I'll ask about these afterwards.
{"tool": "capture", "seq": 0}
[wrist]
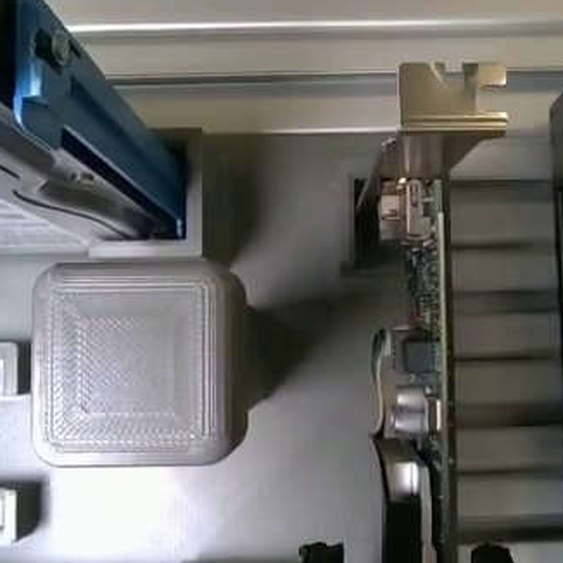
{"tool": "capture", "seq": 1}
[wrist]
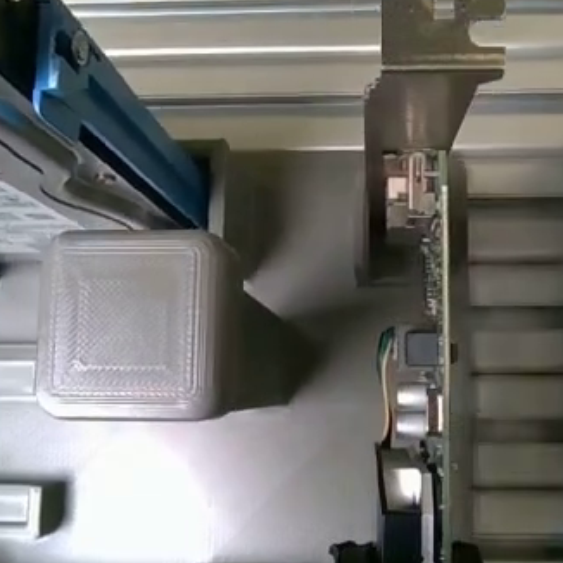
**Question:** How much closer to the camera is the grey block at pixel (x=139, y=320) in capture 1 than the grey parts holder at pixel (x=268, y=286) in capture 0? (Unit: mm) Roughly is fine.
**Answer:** 137

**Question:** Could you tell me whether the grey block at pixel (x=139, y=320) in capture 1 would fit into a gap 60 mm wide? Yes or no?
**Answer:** yes

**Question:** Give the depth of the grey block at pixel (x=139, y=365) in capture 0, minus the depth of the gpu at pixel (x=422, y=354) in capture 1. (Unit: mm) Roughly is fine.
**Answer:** -50

